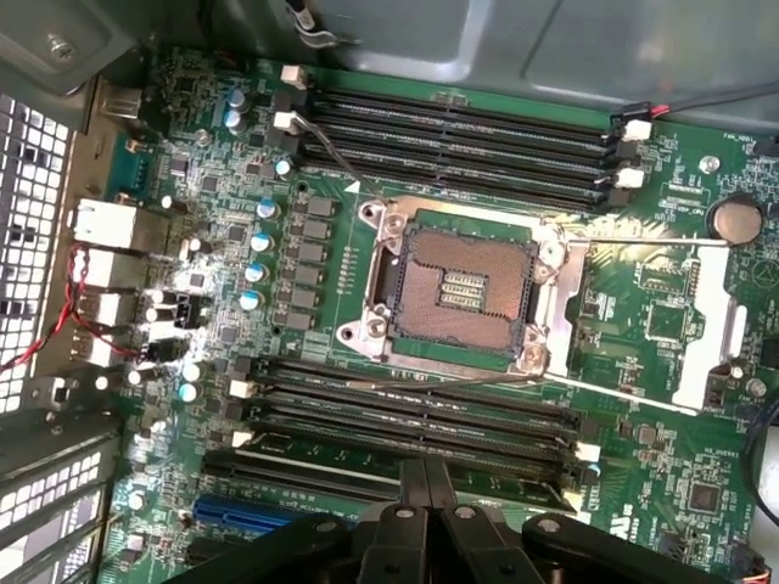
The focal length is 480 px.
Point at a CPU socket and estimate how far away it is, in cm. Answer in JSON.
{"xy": [444, 286], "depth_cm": 21.6}
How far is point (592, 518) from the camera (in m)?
0.21
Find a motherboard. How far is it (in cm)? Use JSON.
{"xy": [523, 292], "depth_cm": 21.2}
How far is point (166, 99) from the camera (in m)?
0.22
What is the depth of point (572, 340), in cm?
20.3
